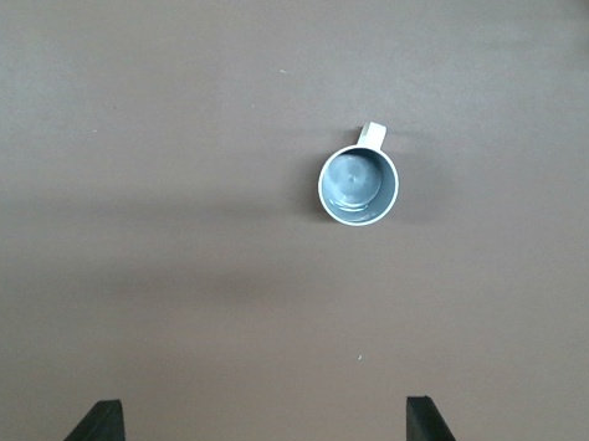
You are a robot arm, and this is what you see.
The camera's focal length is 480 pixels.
The cup at (358, 185): nearer than 22 cm to the end effector's fingertips? True or false?
Answer: false
